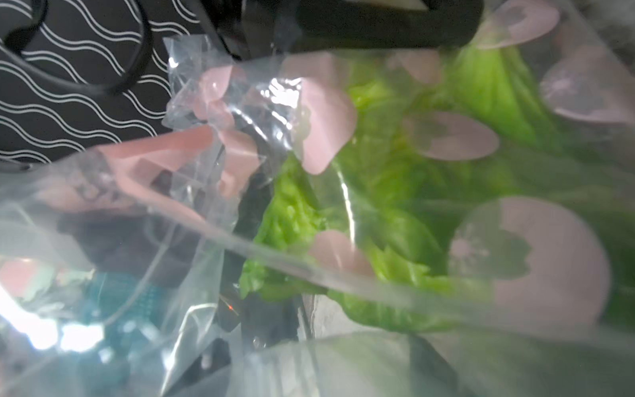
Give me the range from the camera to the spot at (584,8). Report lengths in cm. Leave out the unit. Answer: 11.8
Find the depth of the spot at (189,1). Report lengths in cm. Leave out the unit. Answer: 8.9
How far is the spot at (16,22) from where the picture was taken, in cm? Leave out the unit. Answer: 34.8
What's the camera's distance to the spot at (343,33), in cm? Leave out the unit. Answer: 8.6
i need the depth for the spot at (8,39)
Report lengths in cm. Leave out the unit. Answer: 35.6
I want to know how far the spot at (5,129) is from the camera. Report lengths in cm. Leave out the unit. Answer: 41.7
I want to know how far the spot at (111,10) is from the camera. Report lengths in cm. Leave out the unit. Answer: 36.4
